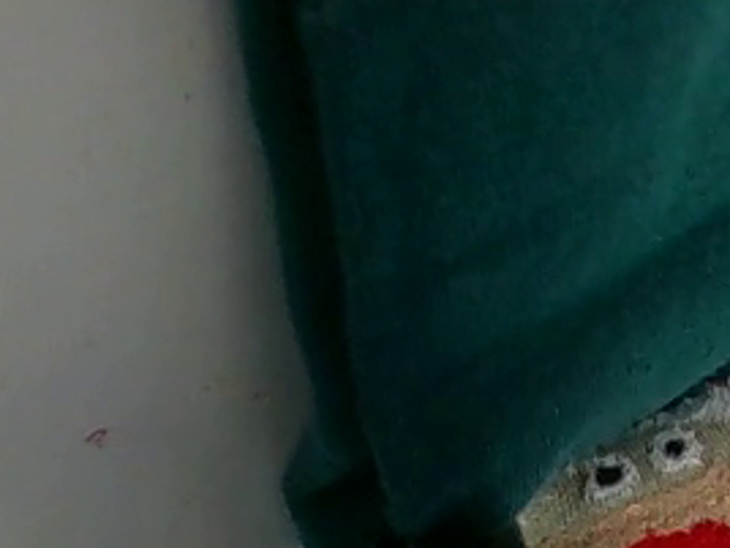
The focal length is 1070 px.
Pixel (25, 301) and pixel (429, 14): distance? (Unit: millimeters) Roughly 39 millimeters.
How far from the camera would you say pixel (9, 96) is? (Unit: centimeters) Roughly 7.7 centimeters.
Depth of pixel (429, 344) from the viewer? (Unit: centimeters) Roughly 11.1 centimeters from the viewpoint.
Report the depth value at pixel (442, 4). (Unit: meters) Estimated at 0.086 meters.
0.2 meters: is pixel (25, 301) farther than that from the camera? no
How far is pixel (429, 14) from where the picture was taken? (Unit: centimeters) Somewhere near 8.6 centimeters.
